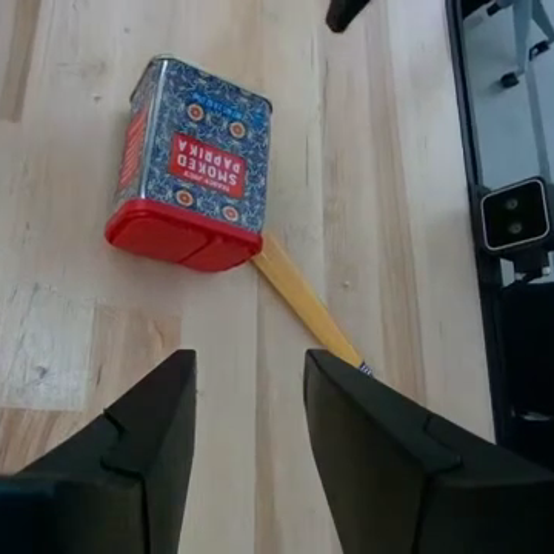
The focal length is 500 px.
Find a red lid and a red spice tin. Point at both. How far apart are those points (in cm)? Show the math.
Red lid: at (154, 230), depth ≈ 21.1 cm
Red spice tin: at (190, 208), depth ≈ 21.0 cm
Offset across the image ≈ 1.7 cm
Depth offset = 21.1 - 21.0 = 0.1 cm
Straight-line distance = √(offset across the image² + depth offset²) = √(1.7² + 0.1²) = 1.7 cm
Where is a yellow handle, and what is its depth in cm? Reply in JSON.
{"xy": [274, 262], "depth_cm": 27.3}
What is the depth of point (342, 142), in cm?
32.7
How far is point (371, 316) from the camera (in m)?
0.30
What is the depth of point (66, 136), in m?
0.24
